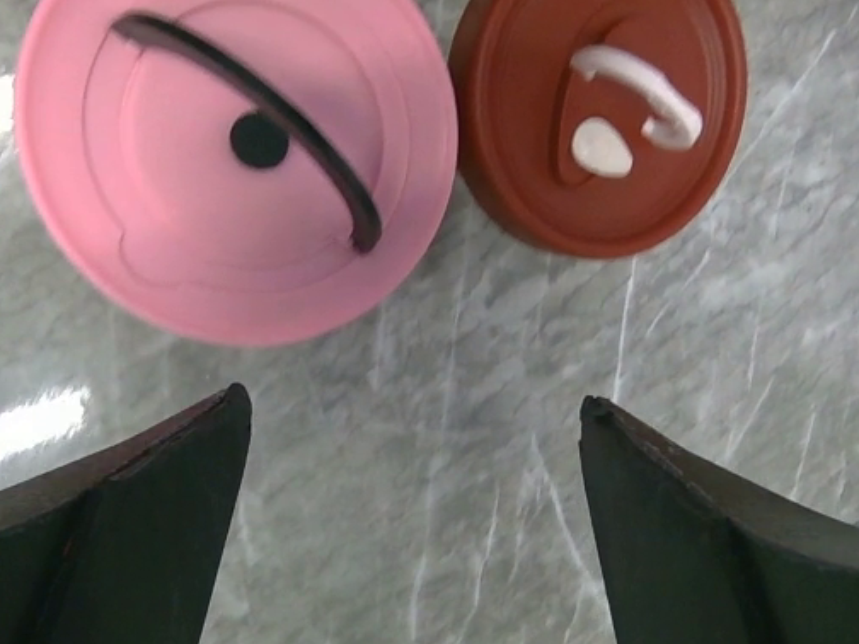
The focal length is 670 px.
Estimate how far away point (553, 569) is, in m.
0.299
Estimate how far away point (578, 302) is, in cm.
26.6
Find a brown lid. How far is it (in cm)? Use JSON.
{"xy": [600, 86], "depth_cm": 22.5}
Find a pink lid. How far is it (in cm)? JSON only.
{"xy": [237, 121], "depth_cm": 18.6}
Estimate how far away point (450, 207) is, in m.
0.235
